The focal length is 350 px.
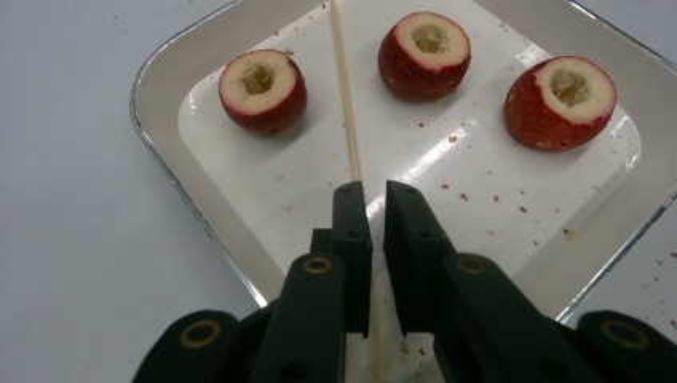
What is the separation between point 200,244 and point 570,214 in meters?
0.124

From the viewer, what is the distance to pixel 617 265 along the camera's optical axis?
0.110 m

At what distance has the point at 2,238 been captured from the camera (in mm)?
119

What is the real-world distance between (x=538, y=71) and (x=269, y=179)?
3.80 inches

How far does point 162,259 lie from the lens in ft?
0.377

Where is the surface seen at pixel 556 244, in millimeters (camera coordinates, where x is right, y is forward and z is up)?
(70, 110, -17)

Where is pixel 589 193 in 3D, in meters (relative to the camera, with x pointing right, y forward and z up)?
(0.085, 0.117, -0.001)

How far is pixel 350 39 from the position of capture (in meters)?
0.144

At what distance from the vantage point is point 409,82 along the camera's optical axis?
11.7cm

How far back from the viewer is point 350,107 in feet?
0.429

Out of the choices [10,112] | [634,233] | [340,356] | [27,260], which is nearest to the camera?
[340,356]

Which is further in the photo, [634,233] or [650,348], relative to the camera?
[634,233]

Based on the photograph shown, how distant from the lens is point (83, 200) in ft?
0.404

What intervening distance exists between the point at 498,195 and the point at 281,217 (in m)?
0.073

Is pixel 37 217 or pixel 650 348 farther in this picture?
pixel 37 217

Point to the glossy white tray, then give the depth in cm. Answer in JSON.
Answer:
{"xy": [160, 75], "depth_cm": 12.5}

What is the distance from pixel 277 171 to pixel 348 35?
6.7cm

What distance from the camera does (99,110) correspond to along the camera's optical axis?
0.138 m
